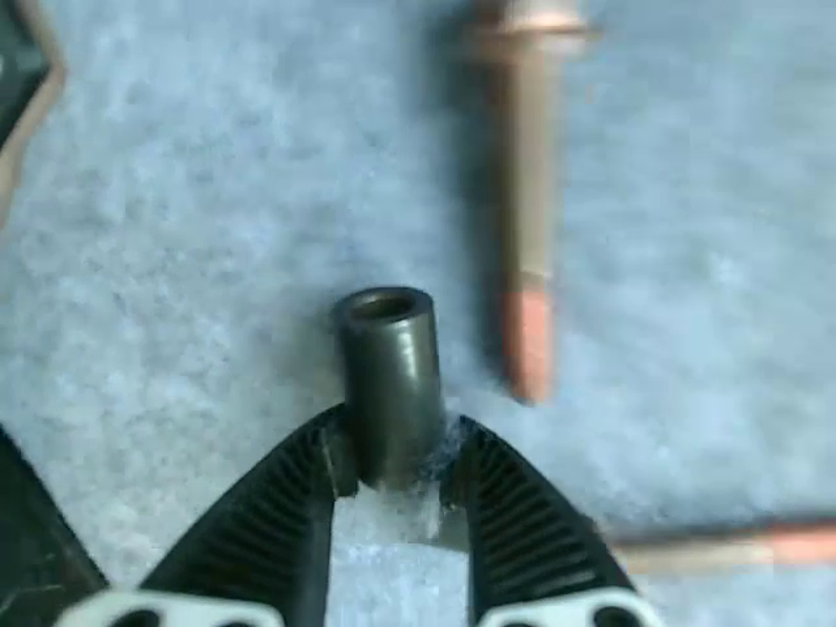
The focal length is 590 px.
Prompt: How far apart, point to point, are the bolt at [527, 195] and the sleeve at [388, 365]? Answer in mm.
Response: About 36 mm.

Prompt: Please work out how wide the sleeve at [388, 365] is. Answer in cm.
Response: About 1.7 cm.

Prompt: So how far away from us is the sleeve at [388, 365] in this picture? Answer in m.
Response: About 0.099 m.

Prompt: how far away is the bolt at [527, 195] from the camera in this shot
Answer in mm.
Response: About 93 mm.

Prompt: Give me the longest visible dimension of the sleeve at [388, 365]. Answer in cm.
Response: About 3.7 cm.

